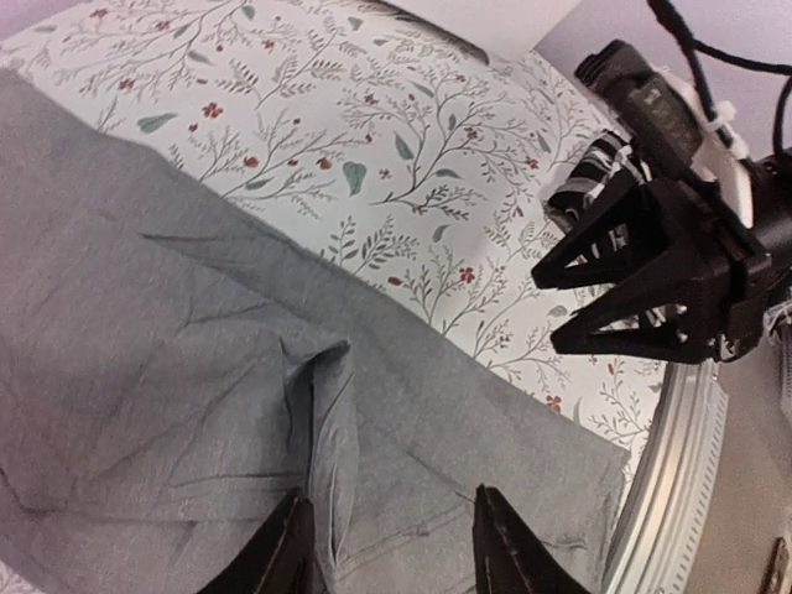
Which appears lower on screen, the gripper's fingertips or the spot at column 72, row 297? In the photo, the gripper's fingertips appear lower than the spot at column 72, row 297.
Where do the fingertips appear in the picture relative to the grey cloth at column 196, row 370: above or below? The fingertips appear below the grey cloth at column 196, row 370 in the picture.
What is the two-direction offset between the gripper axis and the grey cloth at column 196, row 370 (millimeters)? The gripper should go 105 millimeters left and 39 millimeters down.
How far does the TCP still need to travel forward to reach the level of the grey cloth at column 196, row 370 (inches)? Still 4.1 inches.
